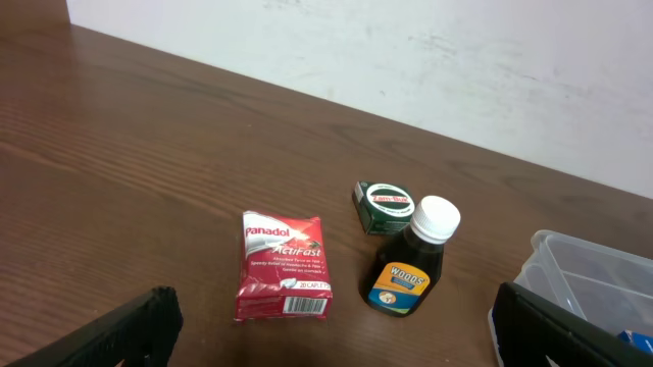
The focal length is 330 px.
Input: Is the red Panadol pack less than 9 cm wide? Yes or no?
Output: yes
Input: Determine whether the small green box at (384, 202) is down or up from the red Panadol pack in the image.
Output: up
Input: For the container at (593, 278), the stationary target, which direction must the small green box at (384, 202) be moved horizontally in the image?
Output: right
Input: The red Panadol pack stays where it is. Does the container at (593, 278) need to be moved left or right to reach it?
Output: left
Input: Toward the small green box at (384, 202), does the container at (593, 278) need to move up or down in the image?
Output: up
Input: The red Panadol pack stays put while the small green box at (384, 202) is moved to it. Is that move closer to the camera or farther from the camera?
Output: closer
